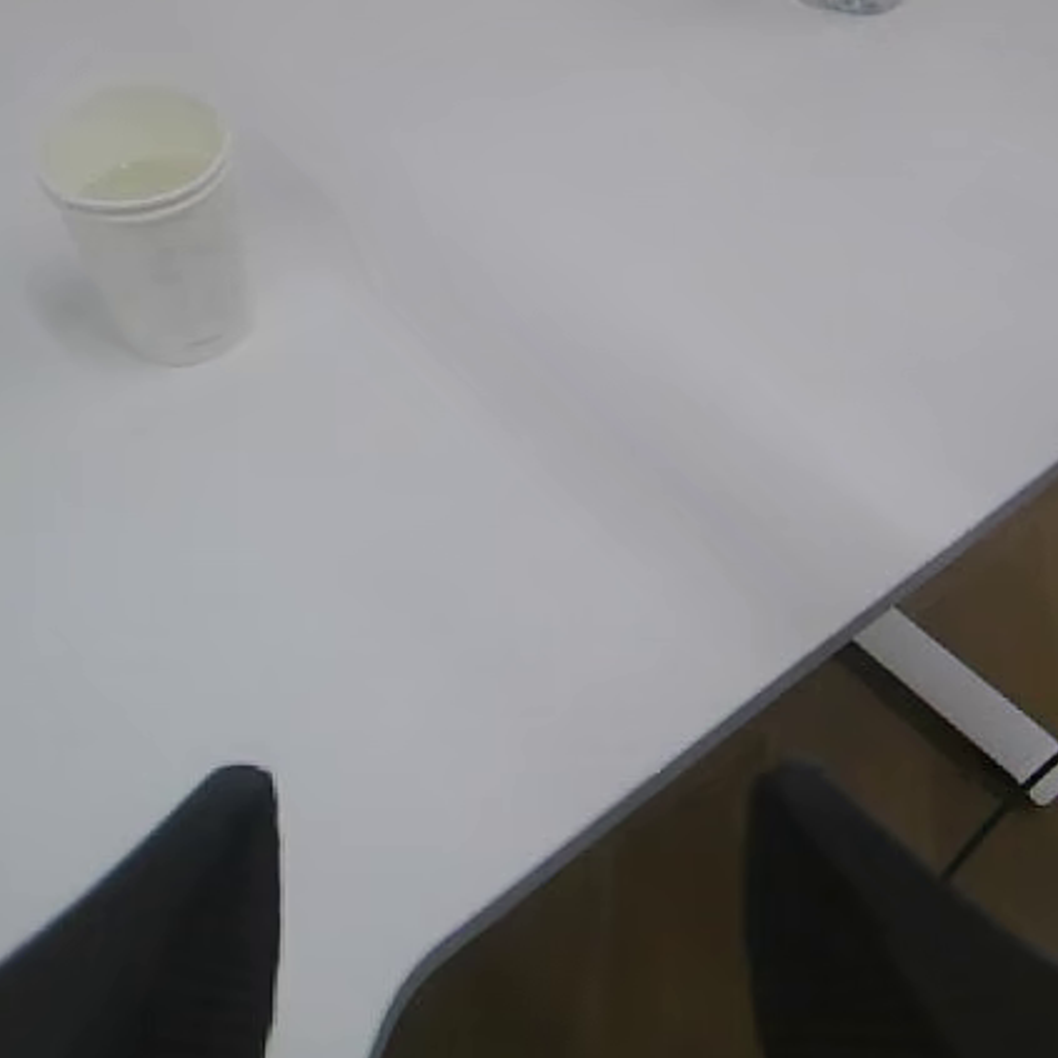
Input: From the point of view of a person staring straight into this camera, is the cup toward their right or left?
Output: right
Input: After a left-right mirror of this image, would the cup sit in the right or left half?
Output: right
